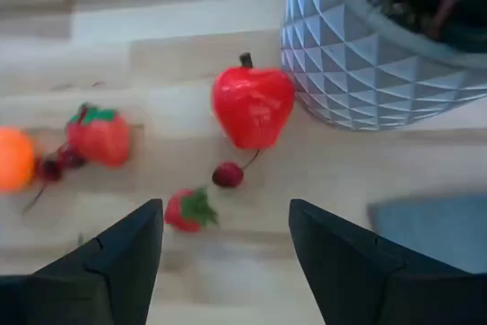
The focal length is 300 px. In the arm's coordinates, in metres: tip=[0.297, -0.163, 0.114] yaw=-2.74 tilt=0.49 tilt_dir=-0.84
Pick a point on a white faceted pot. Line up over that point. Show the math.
White faceted pot: pixel (379, 62)
Where the gripper would land: (246, 199)
Error right in the image ≈ 0.060 m
Error up in the image ≈ 0.059 m
Image right, in the arm's axes = (cos(yaw), sin(yaw)) = (cos(-2.74), sin(-2.74)) = (-0.920, -0.391)
Image up, in the arm's axes = (-sin(yaw), cos(yaw)) = (0.391, -0.920)
Move = error right · image right + error up · image up = 0.060 · (-0.920, -0.391) + 0.059 · (0.391, -0.920) = (-0.032, -0.078) m
Goal = tip + move = (0.297, -0.163) + (-0.032, -0.078) = (0.265, -0.241) m
Length of the move = √((-0.032)² + (-0.078)²) = 0.084 m
Lined up before the move (within 0.02 m)? 0.084 ≥ 0.02, so no
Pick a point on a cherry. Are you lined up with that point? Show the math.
Cherry: pixel (226, 174)
Where the gripper would land: (246, 199)
Error right in the image ≈ -0.014 m
Error up in the image ≈ 0.019 m
Image right, in the arm's axes = (cos(yaw), sin(yaw)) = (cos(-2.74), sin(-2.74)) = (-0.920, -0.391)
Image up, in the arm's axes = (-sin(yaw), cos(yaw)) = (0.391, -0.920)
Move = error right · image right + error up · image up = -0.014 · (-0.920, -0.391) + 0.019 · (0.391, -0.920) = (0.020, -0.012) m
Goal = tip + move = (0.297, -0.163) + (0.020, -0.012) = (0.317, -0.175) m
Length of the move = √(0.020² + (-0.012)²) = 0.023 m
Lined up (within 0.02 m)? 0.023 ≥ 0.02, so no
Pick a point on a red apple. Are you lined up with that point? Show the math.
Red apple: pixel (252, 103)
Where the gripper would land: (246, 199)
Error right in the image ≈ 0.007 m
Error up in the image ≈ 0.062 m
Image right, in the arm's axes = (cos(yaw), sin(yaw)) = (cos(-2.74), sin(-2.74)) = (-0.920, -0.391)
Image up, in the arm's axes = (-sin(yaw), cos(yaw)) = (0.391, -0.920)
Move = error right · image right + error up · image up = 0.007 · (-0.920, -0.391) + 0.062 · (0.391, -0.920) = (0.018, -0.060) m
Goal = tip + move = (0.297, -0.163) + (0.018, -0.060) = (0.315, -0.223) m
Length of the move = √(0.018² + (-0.060)²) = 0.063 m
Lined up (within 0.02 m)? 0.063 ≥ 0.02, so no
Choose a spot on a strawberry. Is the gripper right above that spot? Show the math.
Strawberry: pixel (188, 209)
Where the gripper would land: (246, 199)
Error right in the image ≈ -0.040 m
Error up in the image ≈ -0.007 m
Image right, in the arm's axes = (cos(yaw), sin(yaw)) = (cos(-2.74), sin(-2.74)) = (-0.920, -0.391)
Image up, in the arm's axes = (-sin(yaw), cos(yaw)) = (0.391, -0.920)
Move = error right · image right + error up · image up = -0.040 · (-0.920, -0.391) + (-0.007) · (0.391, -0.920) = (0.034, 0.022) m
Goal = tip + move = (0.297, -0.163) + (0.034, 0.022) = (0.331, -0.141) m
Length of the move = √(0.034² + 0.022²) = 0.040 m
Lined up (within 0.02 m)? 0.040 ≥ 0.02, so no
